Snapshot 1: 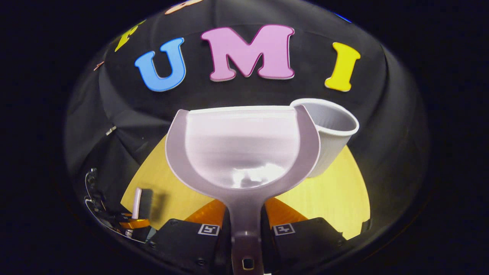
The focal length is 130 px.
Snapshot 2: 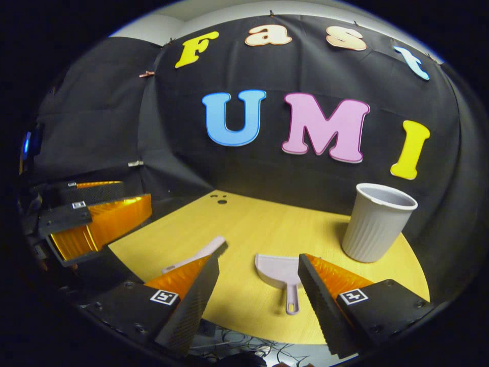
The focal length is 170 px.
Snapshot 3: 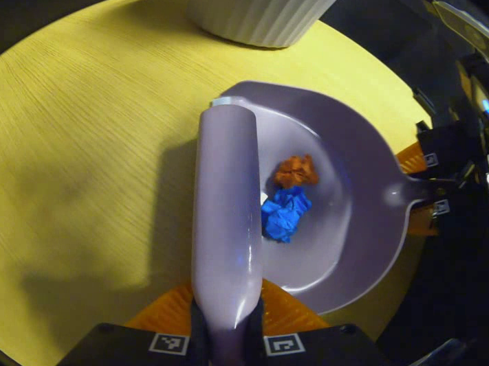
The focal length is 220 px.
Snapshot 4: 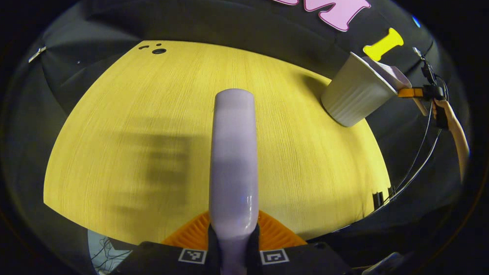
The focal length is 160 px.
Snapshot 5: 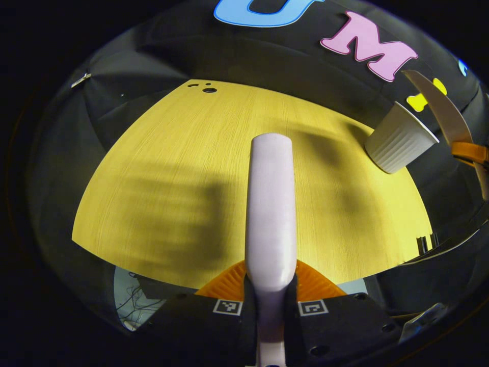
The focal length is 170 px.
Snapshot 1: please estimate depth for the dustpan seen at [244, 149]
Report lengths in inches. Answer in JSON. {"value_in": 6.5}
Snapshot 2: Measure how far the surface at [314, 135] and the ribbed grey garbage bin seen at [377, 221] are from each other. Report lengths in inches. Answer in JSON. {"value_in": 14.8}
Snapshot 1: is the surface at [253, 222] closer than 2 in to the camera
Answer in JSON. {"value": false}
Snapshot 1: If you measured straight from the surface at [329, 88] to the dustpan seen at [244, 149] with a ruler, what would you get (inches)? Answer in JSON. {"value_in": 13.6}
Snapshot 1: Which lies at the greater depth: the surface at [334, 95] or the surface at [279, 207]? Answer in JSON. {"value": "surface at [334, 95]"}
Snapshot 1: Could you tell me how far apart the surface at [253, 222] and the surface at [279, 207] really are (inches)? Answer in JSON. {"value_in": 1.2}
